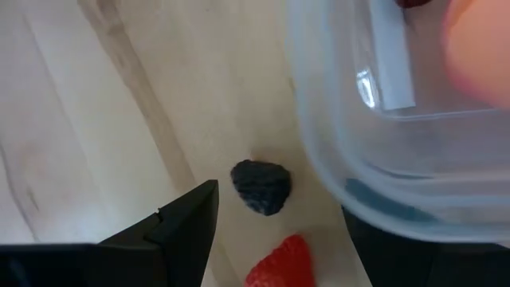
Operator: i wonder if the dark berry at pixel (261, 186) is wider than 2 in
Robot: no
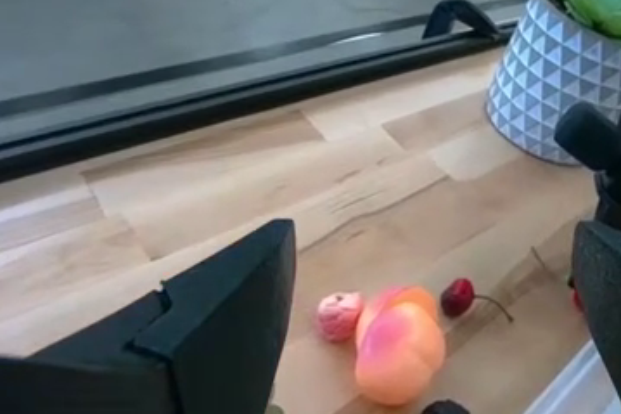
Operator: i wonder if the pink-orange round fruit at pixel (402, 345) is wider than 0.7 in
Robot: yes
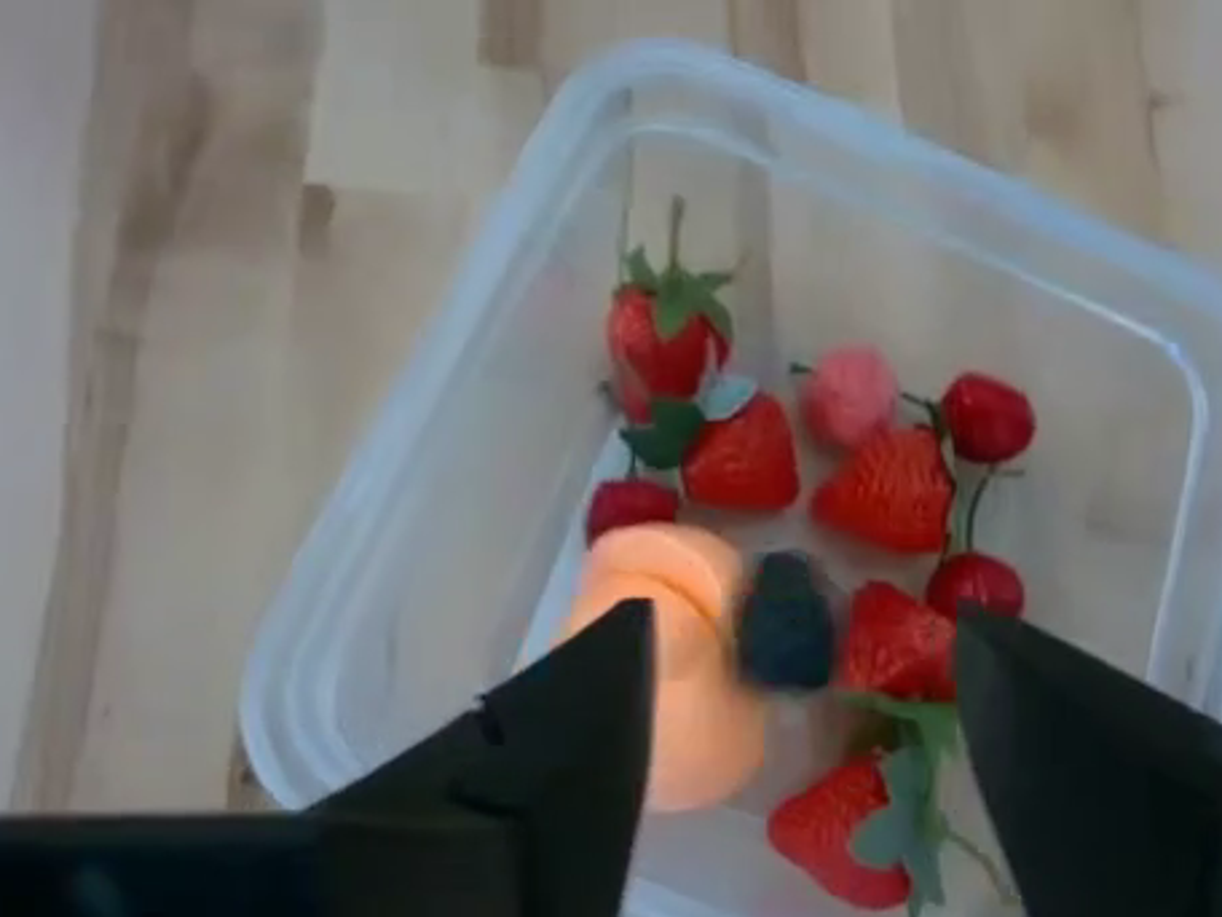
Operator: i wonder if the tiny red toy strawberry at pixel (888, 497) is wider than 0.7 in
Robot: yes
